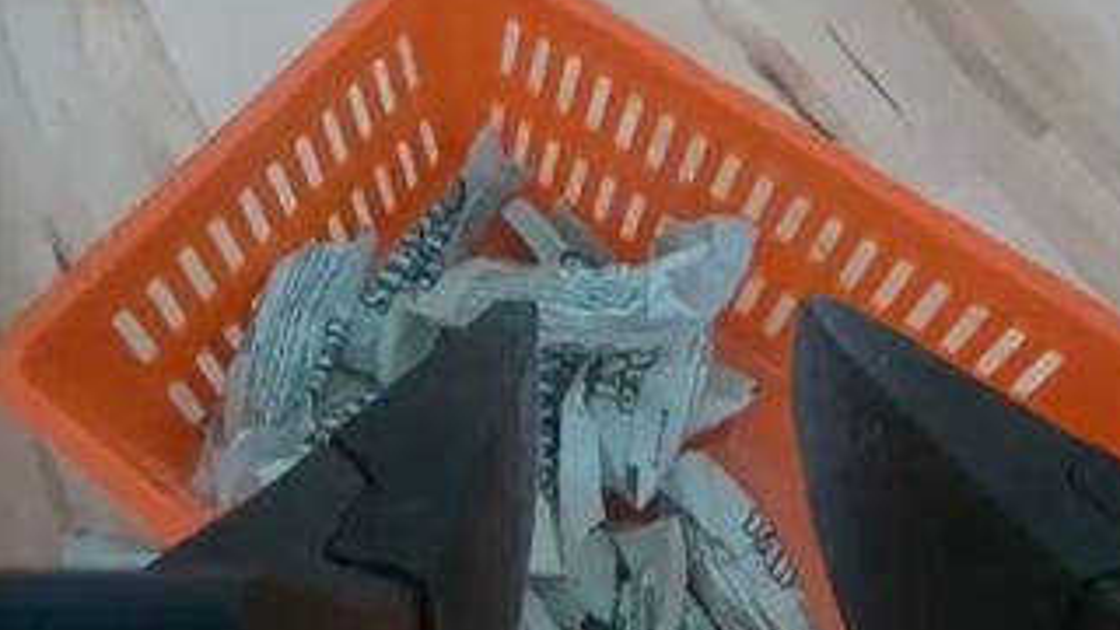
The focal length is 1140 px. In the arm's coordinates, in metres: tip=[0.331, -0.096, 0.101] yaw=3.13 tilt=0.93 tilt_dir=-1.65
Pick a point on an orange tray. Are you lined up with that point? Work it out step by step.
Orange tray: pixel (316, 141)
Spot straight below the gripper: (573, 573)
Gap right in the picture ≈ -0.048 m
Gap up in the picture ≈ 0.067 m
Picture right, in the arm's axes = (cos(yaw), sin(yaw)) = (cos(3.13), sin(3.13)) = (-1.000, 0.012)
Picture up, in the arm's axes = (-sin(yaw), cos(yaw)) = (-0.012, -1.000)
Move = gap right × picture right + gap up × picture up = -0.048 × (-1.000, 0.012) + 0.067 × (-0.012, -1.000) = (0.047, -0.068) m
Goal = tip + move = (0.331, -0.096) + (0.047, -0.068) = (0.378, -0.164) m
Distance to move = √(0.047² + (-0.068)²) = 0.083 m
Lined up (within 0.02 m)? 0.083 ≥ 0.02, so no
